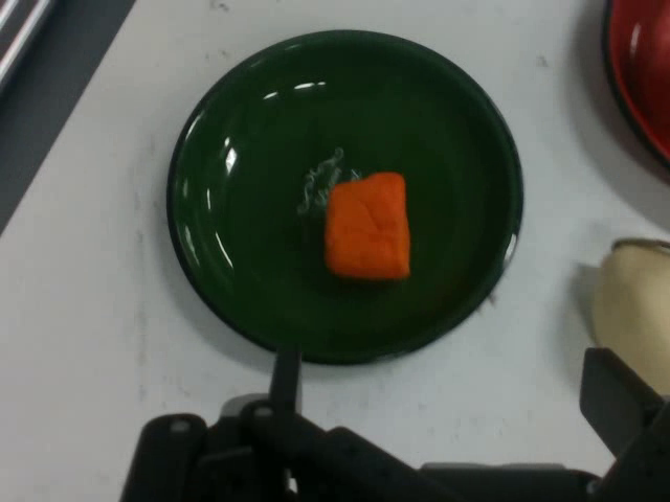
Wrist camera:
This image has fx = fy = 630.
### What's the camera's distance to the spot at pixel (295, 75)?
44.0 cm

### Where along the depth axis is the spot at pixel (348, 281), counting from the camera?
40.3 cm

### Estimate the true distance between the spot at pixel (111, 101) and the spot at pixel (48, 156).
5.8 cm

